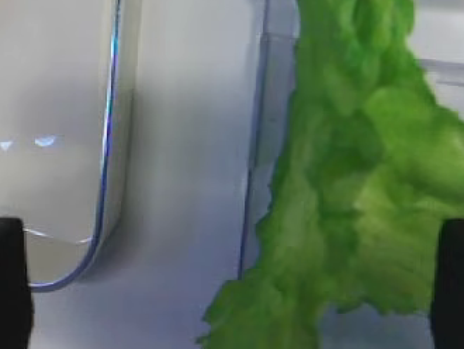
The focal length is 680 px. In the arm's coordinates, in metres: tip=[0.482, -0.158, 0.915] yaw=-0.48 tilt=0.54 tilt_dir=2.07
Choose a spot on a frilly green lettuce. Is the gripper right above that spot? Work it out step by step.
Frilly green lettuce: pixel (360, 162)
Where the gripper would land: (289, 221)
Offset right in the picture ≈ 0.016 m
Offset up in the picture ≈ 0.015 m
Picture right, in the arm's axes = (cos(yaw), sin(yaw)) = (cos(-0.48), sin(-0.48)) = (0.887, -0.462)
Picture up, in the arm's axes = (-sin(yaw), cos(yaw)) = (0.462, 0.887)
Move = offset right × picture right + offset up × picture up = 0.016 × (0.887, -0.462) + 0.015 × (0.462, 0.887) = (0.021, 0.006) m
Goal = tip + move = (0.482, -0.158) + (0.021, 0.006) = (0.503, -0.152) m
Length of the move = √(0.021² + 0.006²) = 0.022 m
Lined up (within 0.02 m)? 0.022 ≥ 0.02, so no
